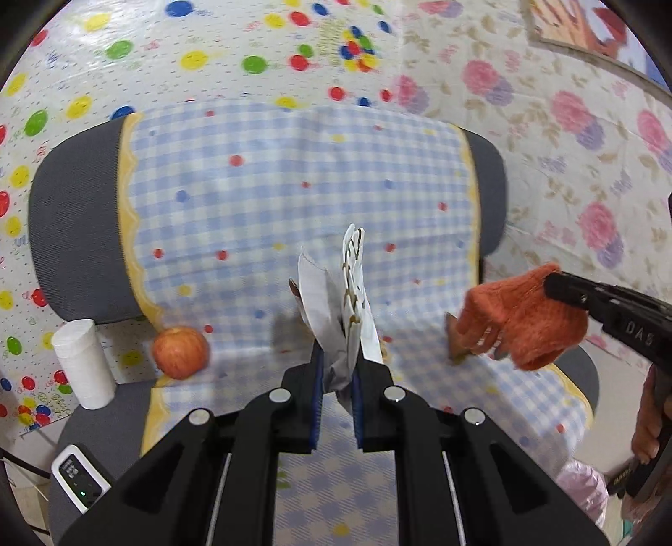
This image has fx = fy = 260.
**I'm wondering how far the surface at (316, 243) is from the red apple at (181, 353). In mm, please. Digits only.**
231

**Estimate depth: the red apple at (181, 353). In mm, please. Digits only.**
277

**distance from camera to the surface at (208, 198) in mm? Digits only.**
267

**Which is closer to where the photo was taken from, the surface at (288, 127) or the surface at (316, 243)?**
surface at (288, 127)

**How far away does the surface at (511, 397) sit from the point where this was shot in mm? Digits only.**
262

